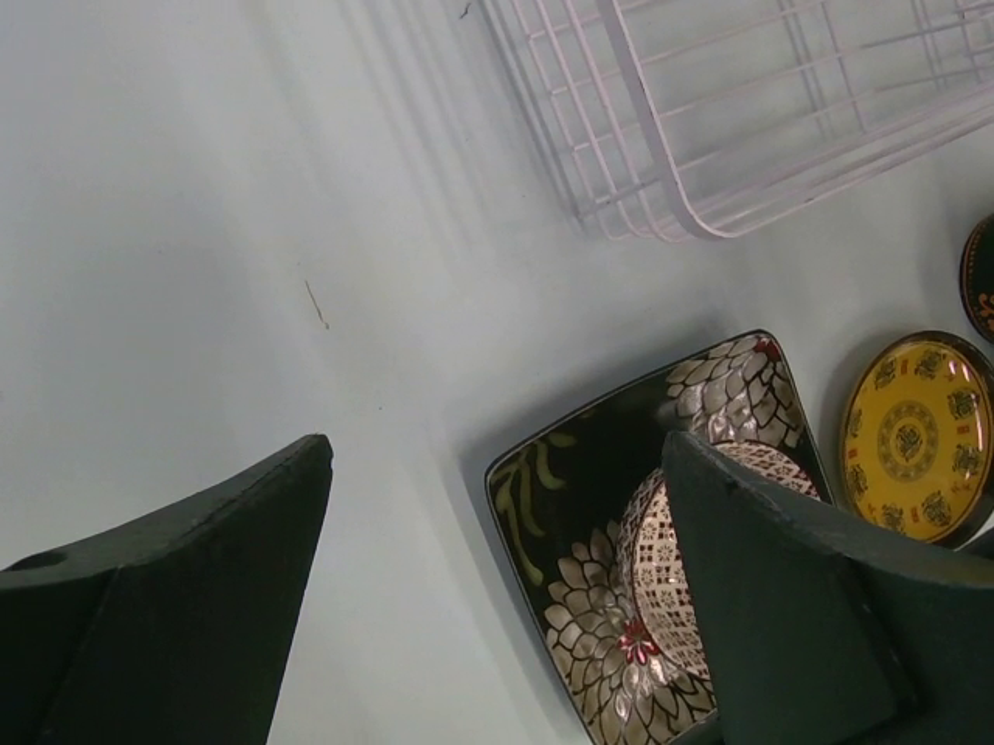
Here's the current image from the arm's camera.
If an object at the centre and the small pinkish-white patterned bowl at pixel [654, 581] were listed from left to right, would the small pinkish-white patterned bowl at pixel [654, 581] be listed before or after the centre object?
After
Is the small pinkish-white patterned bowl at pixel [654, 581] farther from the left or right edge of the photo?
Left
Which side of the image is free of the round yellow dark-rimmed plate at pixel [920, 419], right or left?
Left
